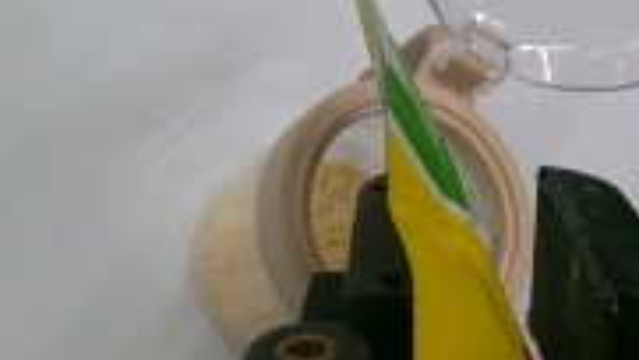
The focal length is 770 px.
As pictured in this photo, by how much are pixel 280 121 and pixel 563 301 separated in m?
0.221

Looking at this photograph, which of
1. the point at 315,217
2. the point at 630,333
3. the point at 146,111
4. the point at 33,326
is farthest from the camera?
the point at 146,111

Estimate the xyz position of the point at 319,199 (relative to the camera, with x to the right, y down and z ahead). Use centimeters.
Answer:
(0.1, 0.6, 21.7)

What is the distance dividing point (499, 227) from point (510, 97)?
13.8 cm

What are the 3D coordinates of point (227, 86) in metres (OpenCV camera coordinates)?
(-0.034, -0.035, 0.298)

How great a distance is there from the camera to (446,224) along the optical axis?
97 mm

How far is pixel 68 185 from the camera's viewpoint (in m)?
0.268

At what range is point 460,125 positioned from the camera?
0.728ft

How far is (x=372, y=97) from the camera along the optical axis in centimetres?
20.9

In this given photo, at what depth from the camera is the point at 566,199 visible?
96 millimetres

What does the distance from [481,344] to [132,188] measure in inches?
8.27

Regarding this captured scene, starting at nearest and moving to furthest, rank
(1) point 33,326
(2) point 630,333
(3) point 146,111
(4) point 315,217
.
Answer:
(2) point 630,333
(4) point 315,217
(1) point 33,326
(3) point 146,111

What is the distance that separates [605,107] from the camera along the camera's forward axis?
36.7 cm

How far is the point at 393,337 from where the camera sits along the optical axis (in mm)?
84

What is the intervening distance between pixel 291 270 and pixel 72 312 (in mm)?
100

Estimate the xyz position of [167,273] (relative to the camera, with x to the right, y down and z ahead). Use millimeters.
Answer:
(-52, 33, 273)

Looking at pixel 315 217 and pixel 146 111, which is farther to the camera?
pixel 146 111

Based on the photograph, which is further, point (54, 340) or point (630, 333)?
point (54, 340)

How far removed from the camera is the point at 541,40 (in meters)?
0.210

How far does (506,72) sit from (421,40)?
35mm

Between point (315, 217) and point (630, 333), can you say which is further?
point (315, 217)

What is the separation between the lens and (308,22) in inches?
12.51
